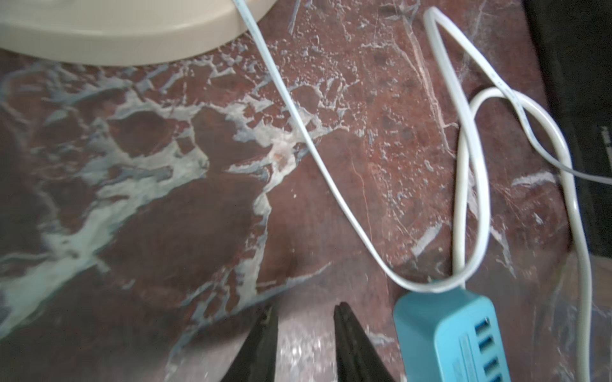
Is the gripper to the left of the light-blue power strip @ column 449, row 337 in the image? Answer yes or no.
Yes
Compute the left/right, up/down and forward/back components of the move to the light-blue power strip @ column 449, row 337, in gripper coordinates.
Right by 7.7 cm / down by 3.0 cm / forward by 0.7 cm
